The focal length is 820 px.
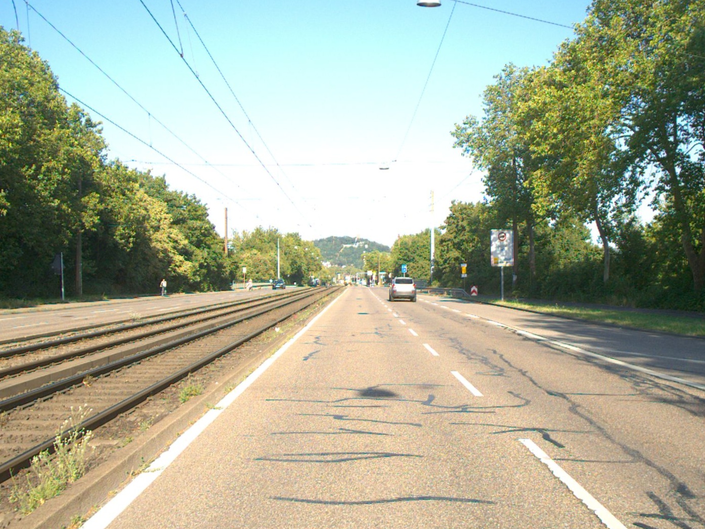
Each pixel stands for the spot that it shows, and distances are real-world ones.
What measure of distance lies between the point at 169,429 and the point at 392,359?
8725 millimetres

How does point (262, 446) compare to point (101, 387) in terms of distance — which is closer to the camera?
point (262, 446)

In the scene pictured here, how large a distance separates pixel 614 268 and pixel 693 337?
29978mm

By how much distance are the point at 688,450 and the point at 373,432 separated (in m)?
3.00

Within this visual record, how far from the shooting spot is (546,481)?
6.31 m

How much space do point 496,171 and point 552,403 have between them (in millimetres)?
54315

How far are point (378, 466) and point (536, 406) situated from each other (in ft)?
12.3

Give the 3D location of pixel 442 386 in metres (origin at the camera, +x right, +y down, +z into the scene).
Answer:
(1.32, 1.70, 11.86)

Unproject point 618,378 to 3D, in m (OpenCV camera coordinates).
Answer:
(4.34, 1.77, 13.14)

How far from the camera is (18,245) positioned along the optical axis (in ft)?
185

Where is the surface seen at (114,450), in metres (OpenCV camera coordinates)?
(-2.21, 1.64, 7.63)

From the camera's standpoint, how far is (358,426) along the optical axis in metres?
8.64

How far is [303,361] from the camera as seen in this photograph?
15515mm

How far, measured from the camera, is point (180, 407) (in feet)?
32.0

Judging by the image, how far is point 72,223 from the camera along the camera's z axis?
2369 inches

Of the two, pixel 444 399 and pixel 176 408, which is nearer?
pixel 176 408

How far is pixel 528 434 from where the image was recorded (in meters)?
8.21

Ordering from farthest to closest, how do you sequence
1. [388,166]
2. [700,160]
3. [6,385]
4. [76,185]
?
[76,185] > [388,166] > [700,160] > [6,385]

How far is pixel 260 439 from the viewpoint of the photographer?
796cm

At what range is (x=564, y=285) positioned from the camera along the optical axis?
57.4 metres

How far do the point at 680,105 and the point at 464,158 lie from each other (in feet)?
96.1

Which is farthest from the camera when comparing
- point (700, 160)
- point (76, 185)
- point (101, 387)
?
point (76, 185)

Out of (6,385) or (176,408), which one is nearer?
(176,408)
